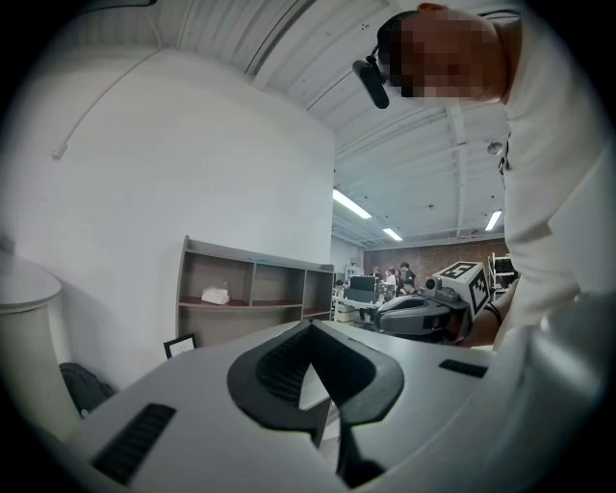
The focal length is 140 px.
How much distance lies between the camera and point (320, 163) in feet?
4.009

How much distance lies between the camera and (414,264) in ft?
14.438

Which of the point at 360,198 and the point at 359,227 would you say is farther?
the point at 359,227

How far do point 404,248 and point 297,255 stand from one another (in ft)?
17.484

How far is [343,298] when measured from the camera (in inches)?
117.52

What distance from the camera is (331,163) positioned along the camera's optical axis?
4.352ft

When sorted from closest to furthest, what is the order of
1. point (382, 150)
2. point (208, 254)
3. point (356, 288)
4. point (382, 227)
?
point (208, 254)
point (382, 150)
point (356, 288)
point (382, 227)

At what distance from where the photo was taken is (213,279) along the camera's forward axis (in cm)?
63.5

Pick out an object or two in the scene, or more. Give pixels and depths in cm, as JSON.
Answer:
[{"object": "grey open shelf", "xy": [278, 272], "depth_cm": 86.9}]

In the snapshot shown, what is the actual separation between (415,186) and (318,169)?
215.4cm

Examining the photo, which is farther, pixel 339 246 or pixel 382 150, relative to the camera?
pixel 339 246

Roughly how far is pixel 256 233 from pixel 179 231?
1.306ft

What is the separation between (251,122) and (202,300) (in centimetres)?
115.6

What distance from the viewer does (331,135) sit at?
1.402 m

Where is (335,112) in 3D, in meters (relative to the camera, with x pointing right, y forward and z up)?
(0.327, 1.231, 1.444)

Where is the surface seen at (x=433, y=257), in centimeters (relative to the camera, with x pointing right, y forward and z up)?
(435.6, 398.6, -42.0)

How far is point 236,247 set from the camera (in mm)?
727

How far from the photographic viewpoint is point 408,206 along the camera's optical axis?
284.7 centimetres
